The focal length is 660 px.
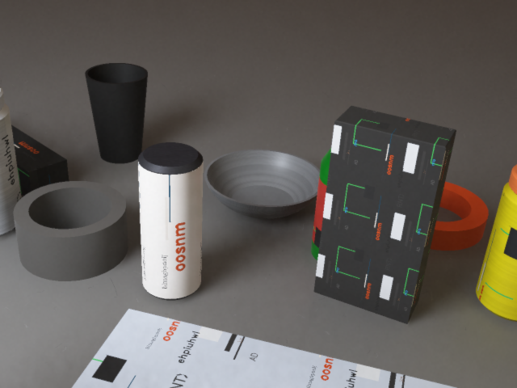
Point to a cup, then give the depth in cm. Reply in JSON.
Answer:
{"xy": [118, 109], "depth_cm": 76.7}

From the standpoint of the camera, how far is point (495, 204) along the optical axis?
2.541ft

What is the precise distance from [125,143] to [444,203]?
0.38m

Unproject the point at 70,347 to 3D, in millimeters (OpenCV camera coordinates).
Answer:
(-151, 123, 534)

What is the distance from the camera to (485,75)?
3.860ft

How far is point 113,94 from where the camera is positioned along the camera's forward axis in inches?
29.76

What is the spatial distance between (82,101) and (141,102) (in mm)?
225

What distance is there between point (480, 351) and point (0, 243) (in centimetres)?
45.7

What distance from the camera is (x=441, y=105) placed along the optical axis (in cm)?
103.9

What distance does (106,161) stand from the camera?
2.669 ft

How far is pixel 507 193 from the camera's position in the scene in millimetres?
557

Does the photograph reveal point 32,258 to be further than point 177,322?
Yes

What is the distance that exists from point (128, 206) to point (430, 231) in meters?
0.33

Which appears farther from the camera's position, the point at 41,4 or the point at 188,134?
the point at 41,4

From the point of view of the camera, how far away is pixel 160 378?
1.671 ft

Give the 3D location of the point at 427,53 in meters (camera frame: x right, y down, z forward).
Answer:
(0.323, -0.268, 1.269)

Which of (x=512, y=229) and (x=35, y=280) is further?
(x=35, y=280)

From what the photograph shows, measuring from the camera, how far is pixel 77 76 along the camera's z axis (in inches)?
41.72
